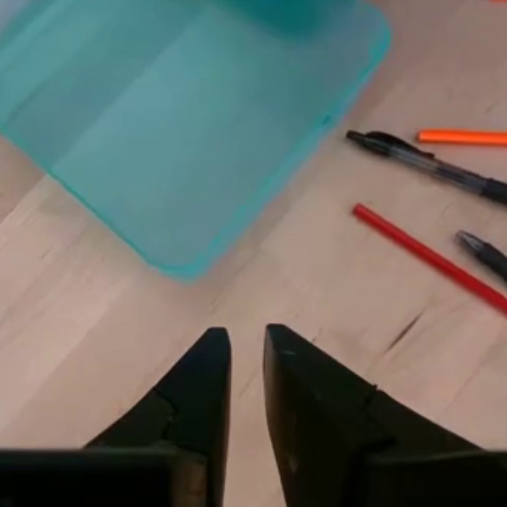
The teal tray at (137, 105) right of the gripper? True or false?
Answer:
false
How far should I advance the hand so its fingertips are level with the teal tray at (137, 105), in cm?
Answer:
approx. 26.2 cm
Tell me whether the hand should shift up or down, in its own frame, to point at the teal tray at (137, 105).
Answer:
up
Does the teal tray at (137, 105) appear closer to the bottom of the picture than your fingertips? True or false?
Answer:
false
